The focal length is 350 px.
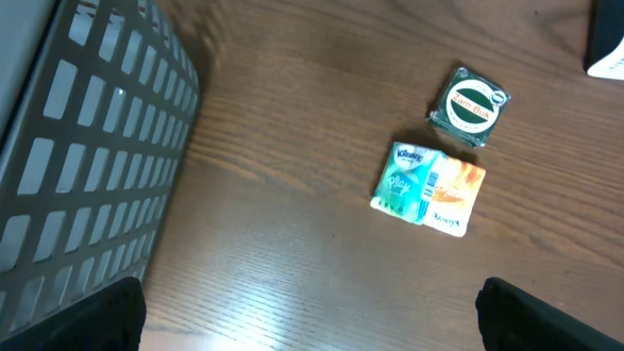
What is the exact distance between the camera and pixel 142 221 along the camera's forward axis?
30.7cm

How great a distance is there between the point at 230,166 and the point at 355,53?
0.620ft

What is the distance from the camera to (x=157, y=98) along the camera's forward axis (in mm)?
266

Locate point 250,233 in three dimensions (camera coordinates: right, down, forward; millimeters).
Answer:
(-68, 64, 380)

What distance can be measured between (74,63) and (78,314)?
0.435 ft

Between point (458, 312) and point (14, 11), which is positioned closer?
point (14, 11)

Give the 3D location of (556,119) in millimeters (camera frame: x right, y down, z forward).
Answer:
(272, -62, 384)

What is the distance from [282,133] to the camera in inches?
15.16

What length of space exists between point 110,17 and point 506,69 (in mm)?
387

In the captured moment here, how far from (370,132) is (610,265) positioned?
0.299 m

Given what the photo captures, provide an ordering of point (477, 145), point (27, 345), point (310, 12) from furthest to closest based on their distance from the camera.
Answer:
point (310, 12) → point (477, 145) → point (27, 345)

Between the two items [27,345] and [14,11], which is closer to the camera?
[27,345]

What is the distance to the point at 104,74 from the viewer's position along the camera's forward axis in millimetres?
186

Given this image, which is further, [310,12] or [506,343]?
[310,12]

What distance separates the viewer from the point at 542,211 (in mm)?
380

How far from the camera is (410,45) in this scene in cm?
38.8

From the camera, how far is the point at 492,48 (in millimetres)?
388

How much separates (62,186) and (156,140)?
11.7 centimetres

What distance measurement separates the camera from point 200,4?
1.287 feet

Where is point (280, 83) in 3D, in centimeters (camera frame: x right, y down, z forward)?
(-3.6, -10.3, 38.7)

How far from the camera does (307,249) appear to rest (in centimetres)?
37.9

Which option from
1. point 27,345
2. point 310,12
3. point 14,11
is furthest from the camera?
point 310,12

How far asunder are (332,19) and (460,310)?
352 mm
